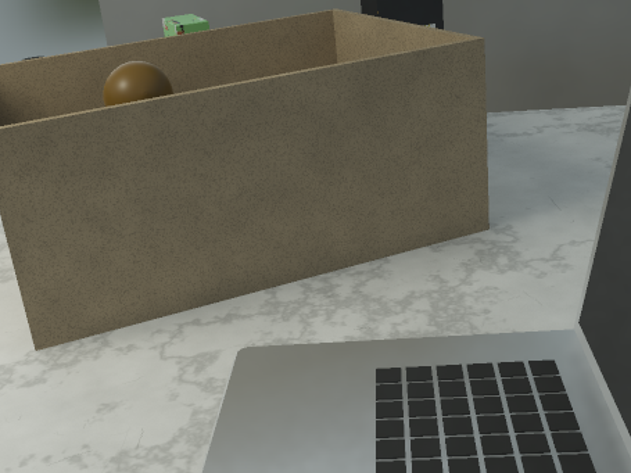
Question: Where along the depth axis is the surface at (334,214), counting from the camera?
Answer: Around 705 mm

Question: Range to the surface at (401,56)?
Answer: Around 683 mm

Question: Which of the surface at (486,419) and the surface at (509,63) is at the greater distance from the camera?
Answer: The surface at (509,63)

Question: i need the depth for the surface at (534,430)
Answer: Around 470 mm

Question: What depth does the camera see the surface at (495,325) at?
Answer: Around 609 mm

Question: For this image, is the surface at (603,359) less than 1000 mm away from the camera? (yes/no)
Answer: Yes

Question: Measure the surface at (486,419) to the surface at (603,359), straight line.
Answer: Around 80 mm

